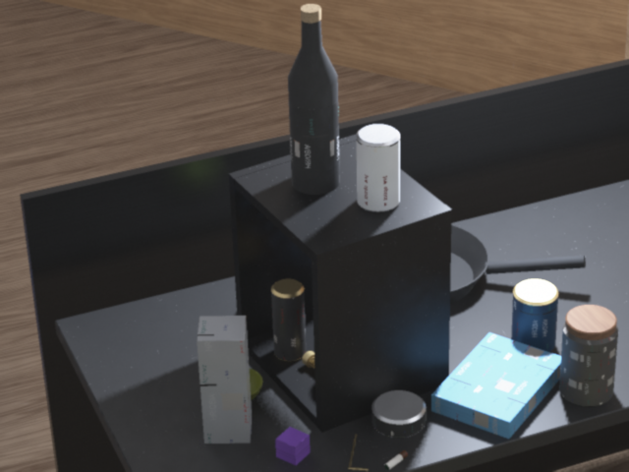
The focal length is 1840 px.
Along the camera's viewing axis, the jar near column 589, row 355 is two hundred eighty-seven centimetres out.
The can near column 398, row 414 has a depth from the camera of two hundred eighty-seven centimetres.
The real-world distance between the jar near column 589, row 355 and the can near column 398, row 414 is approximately thirty-one centimetres.
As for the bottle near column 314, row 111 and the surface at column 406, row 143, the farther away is the surface at column 406, row 143.
